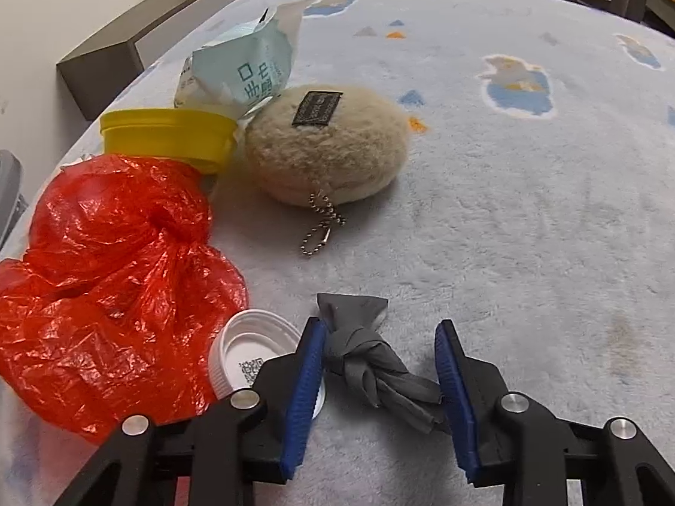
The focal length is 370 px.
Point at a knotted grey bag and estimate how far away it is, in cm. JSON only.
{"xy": [358, 354], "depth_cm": 12.1}
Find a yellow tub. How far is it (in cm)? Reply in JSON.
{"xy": [198, 138], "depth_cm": 13.7}
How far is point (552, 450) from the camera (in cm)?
6.0
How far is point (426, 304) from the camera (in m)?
0.139
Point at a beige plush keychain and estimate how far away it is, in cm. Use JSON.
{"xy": [322, 146], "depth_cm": 13.8}
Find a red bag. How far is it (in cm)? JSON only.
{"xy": [102, 325], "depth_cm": 8.4}
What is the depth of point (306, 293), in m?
0.143
